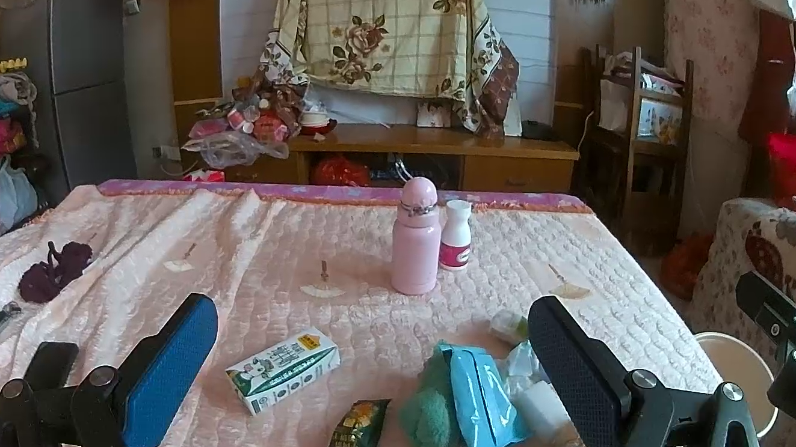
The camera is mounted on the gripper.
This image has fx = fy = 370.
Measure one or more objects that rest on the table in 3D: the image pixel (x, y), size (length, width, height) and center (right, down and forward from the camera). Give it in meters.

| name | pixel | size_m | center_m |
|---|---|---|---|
| green and white box | [263, 379] | [0.115, 0.047, 0.038] | [-0.117, 0.166, 0.363] |

